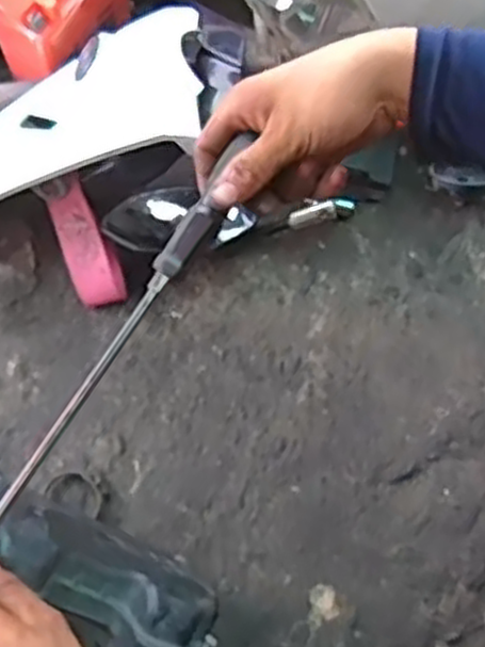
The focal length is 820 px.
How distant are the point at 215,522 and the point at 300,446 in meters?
0.095

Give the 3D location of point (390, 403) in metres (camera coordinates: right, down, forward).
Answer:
(0.128, 0.069, 0.710)

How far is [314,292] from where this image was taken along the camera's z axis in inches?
29.50

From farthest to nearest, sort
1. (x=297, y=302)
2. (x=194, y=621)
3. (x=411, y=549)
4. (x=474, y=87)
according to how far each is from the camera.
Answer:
(x=297, y=302) → (x=411, y=549) → (x=194, y=621) → (x=474, y=87)

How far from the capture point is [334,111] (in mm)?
460

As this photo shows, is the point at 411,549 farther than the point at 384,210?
No

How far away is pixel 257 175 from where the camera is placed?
1.562 feet

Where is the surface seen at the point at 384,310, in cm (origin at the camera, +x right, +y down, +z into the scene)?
(12.8, -1.2, 73.9)

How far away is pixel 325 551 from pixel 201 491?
0.114 m

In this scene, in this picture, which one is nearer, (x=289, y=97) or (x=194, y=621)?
(x=289, y=97)

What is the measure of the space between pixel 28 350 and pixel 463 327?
39.0 centimetres

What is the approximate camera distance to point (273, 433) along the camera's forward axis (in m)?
0.709

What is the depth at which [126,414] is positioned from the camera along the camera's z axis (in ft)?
2.366

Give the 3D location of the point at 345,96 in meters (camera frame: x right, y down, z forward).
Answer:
(0.058, -0.126, 0.455)

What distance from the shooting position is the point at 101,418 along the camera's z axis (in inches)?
28.35

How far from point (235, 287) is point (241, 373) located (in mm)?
84

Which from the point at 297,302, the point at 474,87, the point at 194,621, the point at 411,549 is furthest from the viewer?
the point at 297,302

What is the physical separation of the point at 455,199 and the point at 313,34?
200 mm

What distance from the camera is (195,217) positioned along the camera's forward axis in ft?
1.617

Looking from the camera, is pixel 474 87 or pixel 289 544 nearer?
pixel 474 87

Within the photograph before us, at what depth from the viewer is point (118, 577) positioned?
0.540m

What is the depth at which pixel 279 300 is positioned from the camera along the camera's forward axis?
29.55 inches

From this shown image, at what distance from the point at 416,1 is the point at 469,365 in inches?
12.10
